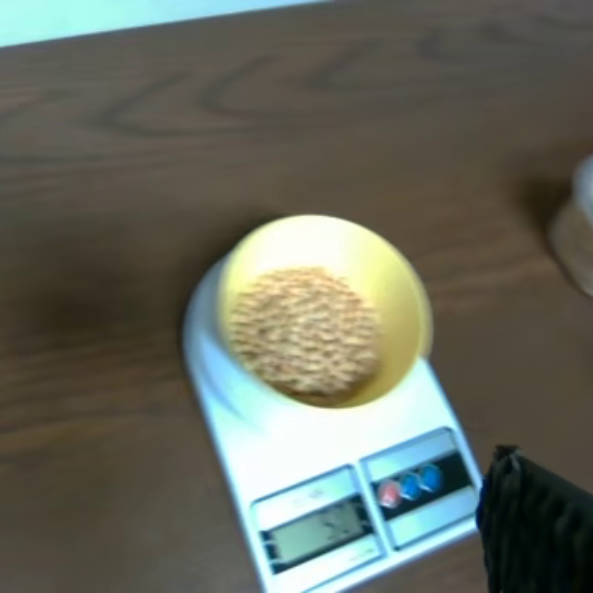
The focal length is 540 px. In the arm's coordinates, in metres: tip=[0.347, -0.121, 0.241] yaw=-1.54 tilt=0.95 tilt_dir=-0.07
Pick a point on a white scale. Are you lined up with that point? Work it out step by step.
White scale: pixel (354, 478)
Where the gripper would land if lowered straight down: (173, 552)
Offset right in the image: about 0.106 m
Offset up in the image: about 0.041 m
Image right, in the arm's axes = (cos(yaw), sin(yaw)) = (cos(-1.54), sin(-1.54)) = (0.031, -1.000)
Image up, in the arm's axes = (-sin(yaw), cos(yaw)) = (1.000, 0.031)
Move = offset right * image right + offset up * image up = 0.106 * (0.031, -1.000) + 0.041 * (1.000, 0.031) = (0.044, -0.105) m
New position = tip + move = (0.347, -0.121) + (0.044, -0.105) = (0.391, -0.226) m
Distance to move = sqrt(0.044^2 + (-0.105)^2) = 0.114 m
Lined up (within 0.02 m)? 0.114 >= 0.02, so no
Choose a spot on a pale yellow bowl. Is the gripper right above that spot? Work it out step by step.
Pale yellow bowl: pixel (303, 241)
Where the gripper would land if lowered straight down: (173, 552)
Offset right in the image: about 0.069 m
Offset up in the image: about 0.174 m
Image right, in the arm's axes = (cos(yaw), sin(yaw)) = (cos(-1.54), sin(-1.54)) = (0.031, -1.000)
Image up, in the arm's axes = (-sin(yaw), cos(yaw)) = (1.000, 0.031)
Move = offset right * image right + offset up * image up = 0.069 * (0.031, -1.000) + 0.174 * (1.000, 0.031) = (0.176, -0.064) m
New position = tip + move = (0.347, -0.121) + (0.176, -0.064) = (0.523, -0.185) m
Distance to move = sqrt(0.176^2 + (-0.064)^2) = 0.187 m
Lined up (within 0.02 m)? 0.187 >= 0.02, so no
